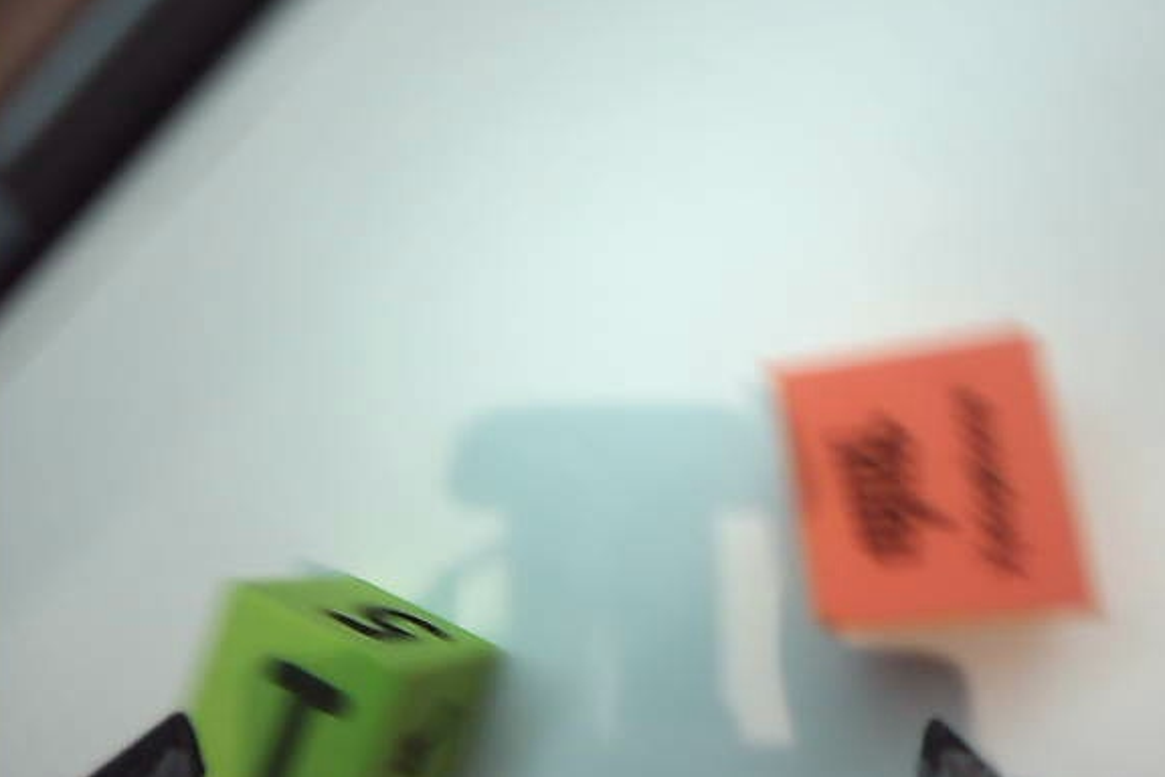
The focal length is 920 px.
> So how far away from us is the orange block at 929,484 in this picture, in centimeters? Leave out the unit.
17.4
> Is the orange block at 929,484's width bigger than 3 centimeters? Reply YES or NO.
YES
